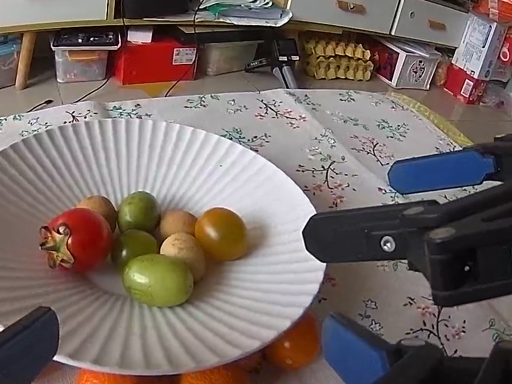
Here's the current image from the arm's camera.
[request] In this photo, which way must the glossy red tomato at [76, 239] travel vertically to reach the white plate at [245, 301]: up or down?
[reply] down
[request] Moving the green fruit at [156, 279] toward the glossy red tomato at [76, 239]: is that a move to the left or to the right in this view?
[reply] left
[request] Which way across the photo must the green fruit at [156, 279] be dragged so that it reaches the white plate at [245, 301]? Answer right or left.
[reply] right
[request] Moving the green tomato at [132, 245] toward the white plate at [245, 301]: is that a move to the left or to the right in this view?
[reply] right
